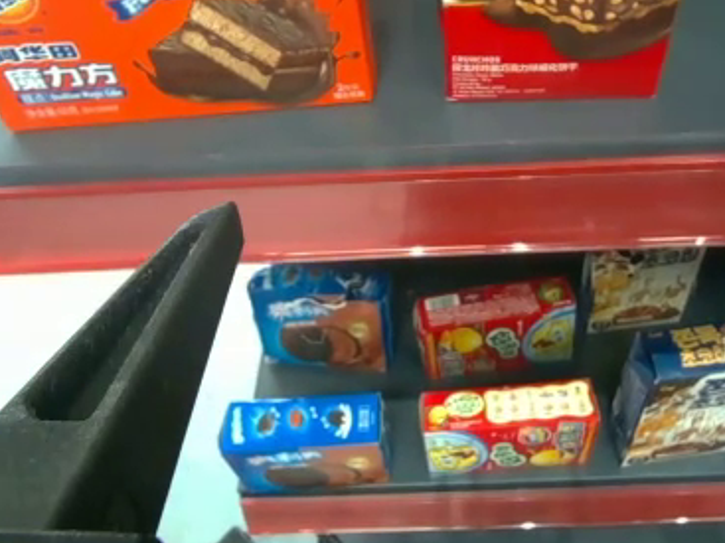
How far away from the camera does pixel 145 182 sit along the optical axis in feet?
0.97

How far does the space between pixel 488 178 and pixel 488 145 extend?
15mm

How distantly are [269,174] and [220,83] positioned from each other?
4.5cm

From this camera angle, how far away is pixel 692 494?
551 mm

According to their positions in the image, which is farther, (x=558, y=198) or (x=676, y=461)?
(x=676, y=461)

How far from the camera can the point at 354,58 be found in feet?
0.92

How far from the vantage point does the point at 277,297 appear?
0.62 m

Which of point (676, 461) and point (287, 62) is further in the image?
point (676, 461)

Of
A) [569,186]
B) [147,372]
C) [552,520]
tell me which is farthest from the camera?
[552,520]

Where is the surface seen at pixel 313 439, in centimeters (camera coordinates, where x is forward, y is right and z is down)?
(54.2, -3.7, 13.5)

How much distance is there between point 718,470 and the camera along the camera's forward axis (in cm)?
54.1

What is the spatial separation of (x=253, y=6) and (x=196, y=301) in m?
0.19

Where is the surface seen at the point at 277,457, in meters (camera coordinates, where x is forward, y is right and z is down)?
(0.552, -0.067, 0.151)

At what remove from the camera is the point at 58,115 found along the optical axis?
12.36 inches

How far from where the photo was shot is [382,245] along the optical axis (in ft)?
0.94

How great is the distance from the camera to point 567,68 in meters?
0.27

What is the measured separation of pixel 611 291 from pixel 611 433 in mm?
130
